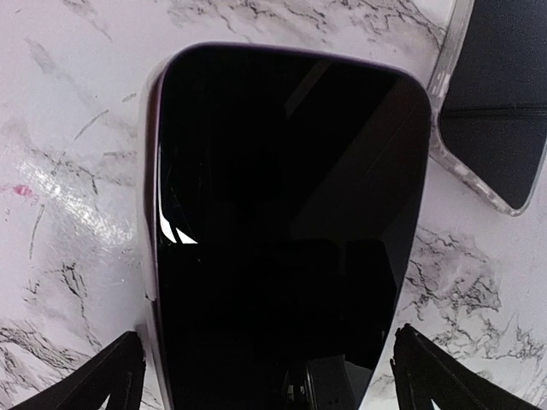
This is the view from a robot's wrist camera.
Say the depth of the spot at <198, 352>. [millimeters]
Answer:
Close to 81 millimeters.
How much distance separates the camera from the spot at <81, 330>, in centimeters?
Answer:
The camera is 9 centimeters from the spot at <81, 330>.
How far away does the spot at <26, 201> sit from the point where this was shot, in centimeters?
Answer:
Somewhere near 8 centimeters.
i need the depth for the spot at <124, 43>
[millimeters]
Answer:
About 74 millimeters from the camera.
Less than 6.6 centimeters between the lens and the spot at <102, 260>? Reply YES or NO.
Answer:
NO
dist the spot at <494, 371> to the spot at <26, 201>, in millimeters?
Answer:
roughly 272 millimeters
